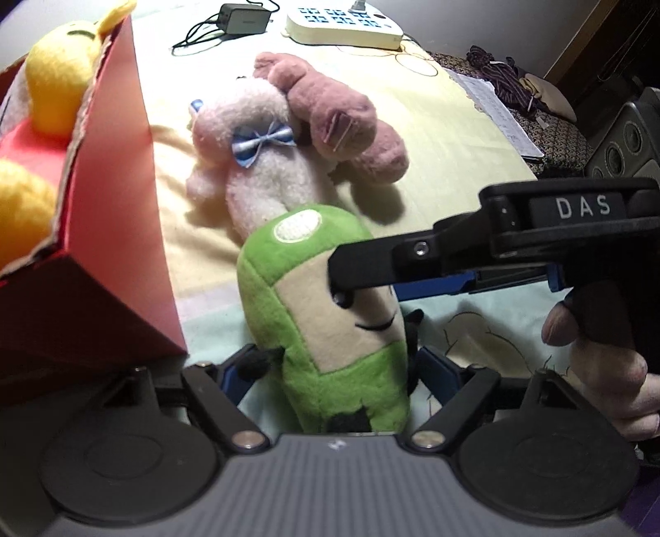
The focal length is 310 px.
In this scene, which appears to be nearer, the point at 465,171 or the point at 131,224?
the point at 131,224

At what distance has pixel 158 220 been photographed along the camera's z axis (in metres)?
0.183

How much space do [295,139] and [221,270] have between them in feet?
0.317

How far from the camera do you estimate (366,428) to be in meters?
0.117

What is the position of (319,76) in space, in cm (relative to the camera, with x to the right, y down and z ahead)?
(-1.4, -12.8, 16.9)

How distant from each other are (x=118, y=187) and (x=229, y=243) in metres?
0.098

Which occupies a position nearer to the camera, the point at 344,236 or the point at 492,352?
the point at 344,236

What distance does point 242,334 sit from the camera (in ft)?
0.563

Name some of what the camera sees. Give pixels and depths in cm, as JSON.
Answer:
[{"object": "green plush", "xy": [326, 306], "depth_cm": 12.3}]

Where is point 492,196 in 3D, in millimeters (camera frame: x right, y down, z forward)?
(41, -21, 74)

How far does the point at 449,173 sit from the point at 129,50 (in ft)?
0.927

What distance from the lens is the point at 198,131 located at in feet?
0.536

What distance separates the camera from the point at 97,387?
0.136 metres

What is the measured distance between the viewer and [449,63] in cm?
66.2

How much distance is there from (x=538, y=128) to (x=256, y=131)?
0.835 metres

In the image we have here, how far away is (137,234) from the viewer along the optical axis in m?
0.120

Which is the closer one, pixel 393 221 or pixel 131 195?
pixel 131 195

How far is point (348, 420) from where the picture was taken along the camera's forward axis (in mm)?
116
